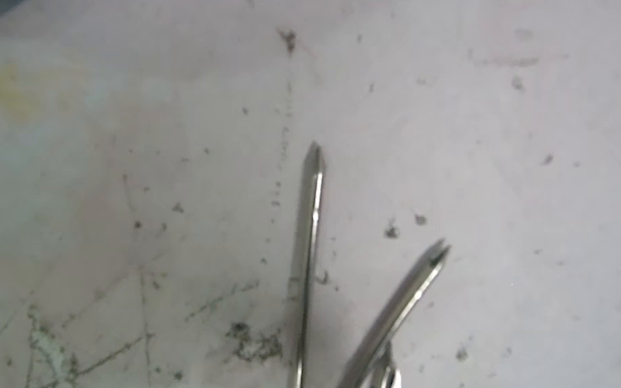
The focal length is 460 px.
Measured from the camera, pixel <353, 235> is ten centimetres away.
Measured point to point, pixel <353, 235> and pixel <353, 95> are three centimetres apart.
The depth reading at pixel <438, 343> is eleven centimetres.
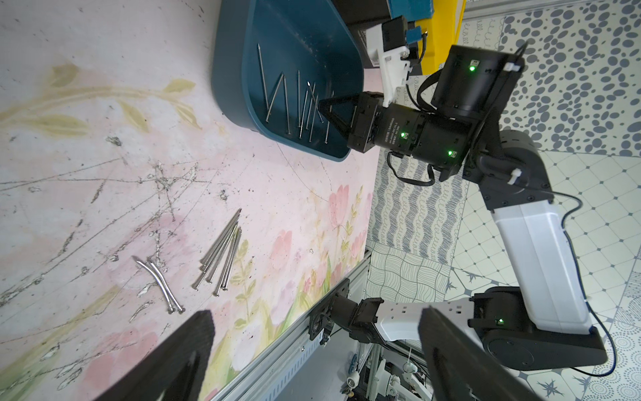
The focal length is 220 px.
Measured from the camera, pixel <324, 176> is forty-six centimetres away.
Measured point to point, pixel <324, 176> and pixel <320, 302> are thirty centimetres apart.
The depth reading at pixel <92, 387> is nineteen centimetres.
